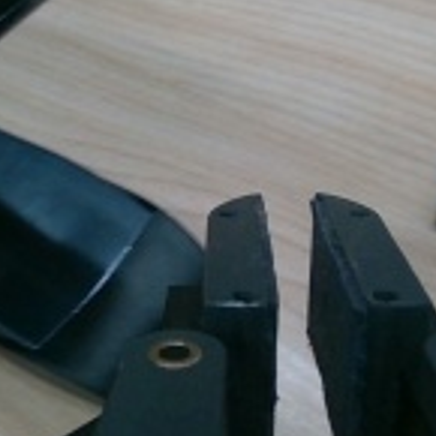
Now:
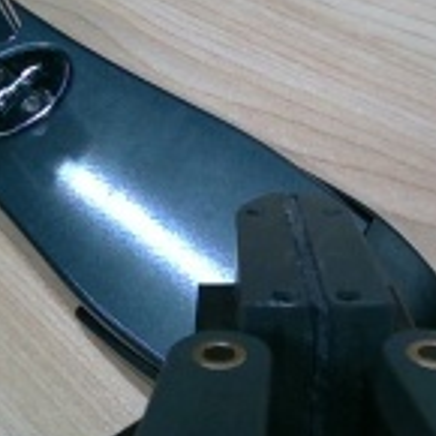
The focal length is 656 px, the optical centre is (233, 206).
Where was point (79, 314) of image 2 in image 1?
out of view
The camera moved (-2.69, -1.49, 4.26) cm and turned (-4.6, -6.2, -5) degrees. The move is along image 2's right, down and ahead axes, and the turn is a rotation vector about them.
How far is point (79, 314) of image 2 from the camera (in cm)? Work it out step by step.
Same point in image 1: out of view, so can't triangulate
Depth by eye ≈ 13.2 cm
